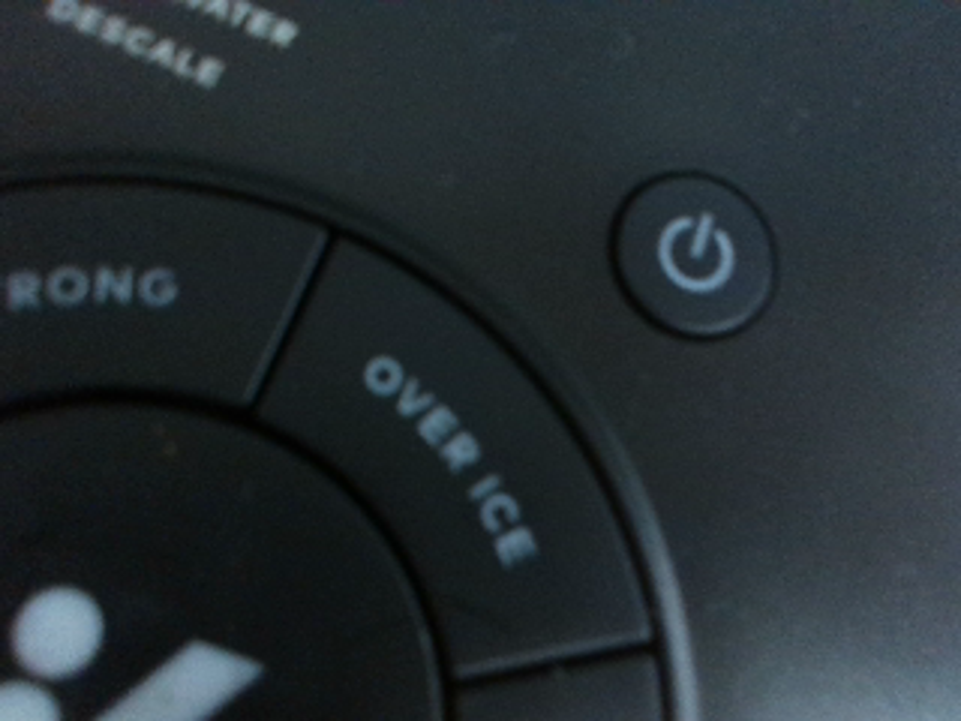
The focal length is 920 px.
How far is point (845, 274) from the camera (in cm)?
6.8
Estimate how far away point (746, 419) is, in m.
0.06
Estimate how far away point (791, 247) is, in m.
0.07
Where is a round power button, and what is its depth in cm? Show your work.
Location: (692, 250)
Opposite edges: (695, 178), (695, 334)
Size in the image = 334 - 178 = 156 px
True size ≈ 1.2 cm
Depth = focal length · true size / size in the image = 920 · 1.2 / 156 = 7.1 cm
